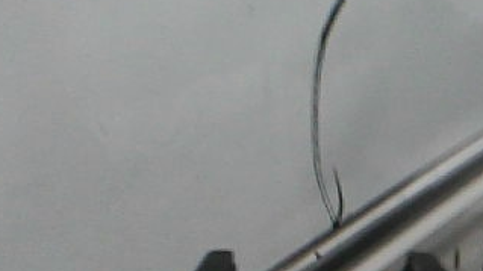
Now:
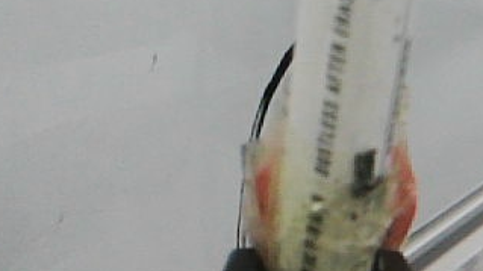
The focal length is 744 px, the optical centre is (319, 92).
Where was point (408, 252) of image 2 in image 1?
[445, 163]
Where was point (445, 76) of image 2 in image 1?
[454, 17]
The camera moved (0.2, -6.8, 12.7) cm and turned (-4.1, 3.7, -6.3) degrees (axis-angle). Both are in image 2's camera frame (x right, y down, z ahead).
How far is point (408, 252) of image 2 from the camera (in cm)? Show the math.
Same point in image 1: (445, 163)
Lens distortion: small
With the camera's turn undone = (445, 163) rotated by (4.1, -3.7, 6.3) degrees = (390, 120)
Disparity in y = 120 − 252 = -132 px
Pixels from centre = 120 − 92 = 28 px
Depth = (focal length × move down − pixels from centre × move ahead) / disparity = (744 × (-6.8) − 28 × 12.7) / (-132) = (-5059.2 − 355.6) / (-132) = -5414.8 / (-132) = 41.0 cm
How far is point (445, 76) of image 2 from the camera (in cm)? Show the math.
Same point in image 1: (454, 17)
Lens distortion: small
With the camera's turn undone = (454, 17) rotated by (4.1, -3.7, 6.3) degrees = (416, -23)
Disparity in y = -23 − 76 = -99 px
Pixels from centre = -23 − 92 = -115 px
Depth = (focal length × move down − pixels from centre × move ahead) / disparity = (744 × (-6.8) − (-115) × 12.7) / (-99) = (-5059.2 − (-1460.5)) / (-99) = -3598.7 / (-99) = 36.4 cm
